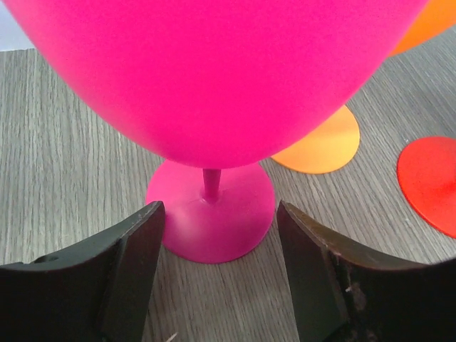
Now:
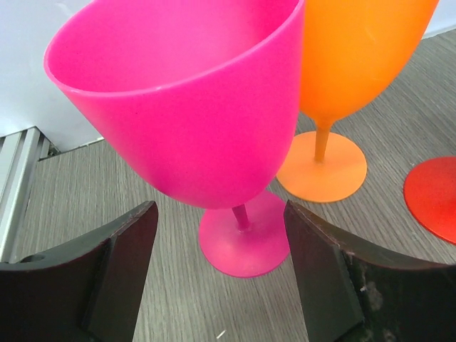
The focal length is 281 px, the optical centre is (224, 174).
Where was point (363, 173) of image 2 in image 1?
[355, 144]
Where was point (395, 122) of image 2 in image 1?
[390, 91]
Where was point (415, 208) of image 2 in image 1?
[409, 190]
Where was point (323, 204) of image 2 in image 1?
[308, 175]
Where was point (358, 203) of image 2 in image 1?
[349, 178]
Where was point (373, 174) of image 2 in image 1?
[366, 147]
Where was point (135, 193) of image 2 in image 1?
[54, 132]
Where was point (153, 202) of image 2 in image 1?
on the gripper
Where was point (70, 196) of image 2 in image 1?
out of view
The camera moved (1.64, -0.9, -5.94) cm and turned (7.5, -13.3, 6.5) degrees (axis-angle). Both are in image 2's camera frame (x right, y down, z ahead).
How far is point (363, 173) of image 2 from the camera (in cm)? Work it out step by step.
Match in image 1: (355, 144)
Lens distortion: small
With the camera's turn undone = (355, 144) rotated by (-7.5, 13.3, -6.5) degrees = (441, 159)
Shift in x = 441 - 363 = 78 px
Pixels from centre = 441 - 224 = 217 px
Depth = (focal length × move right - pixels from centre × move ahead) / shift = (281 × 1.64 - 217 × (-5.94)) / 78 = (460.84 - (-1288.98)) / 78 = 1749.82 / 78 = 22.4 cm
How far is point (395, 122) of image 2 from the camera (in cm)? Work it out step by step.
Match in image 1: (390, 91)
Lens distortion: small
With the camera's turn undone = (390, 91) rotated by (-7.5, 13.3, -6.5) degrees = (474, 94)
Shift in x = 474 - 395 = 79 px
Pixels from centre = 474 - 224 = 250 px
Depth = (focal length × move right - pixels from centre × move ahead) / shift = (281 × 1.64 - 250 × (-5.94)) / 79 = (460.84 - (-1485)) / 79 = 1945.84 / 79 = 24.6 cm
